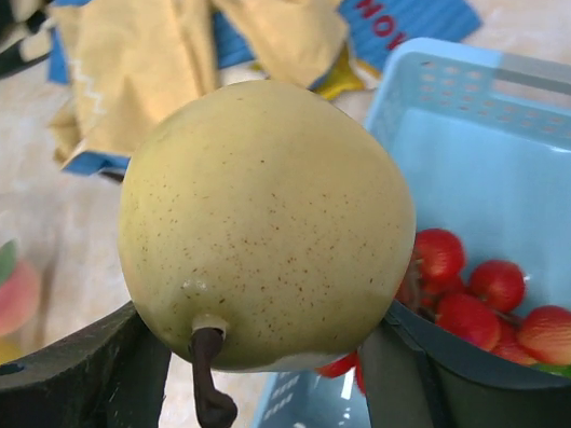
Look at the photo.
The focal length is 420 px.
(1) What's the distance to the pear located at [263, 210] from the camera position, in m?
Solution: ~0.086 meters
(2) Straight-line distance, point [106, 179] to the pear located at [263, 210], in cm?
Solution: ~37.9 centimeters
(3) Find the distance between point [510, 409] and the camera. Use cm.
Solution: ~5.3 centimeters
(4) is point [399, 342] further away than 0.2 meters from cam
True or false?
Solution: false
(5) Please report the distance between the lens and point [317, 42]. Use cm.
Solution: ~32.3 centimeters
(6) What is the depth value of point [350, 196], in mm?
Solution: ~92 millimeters
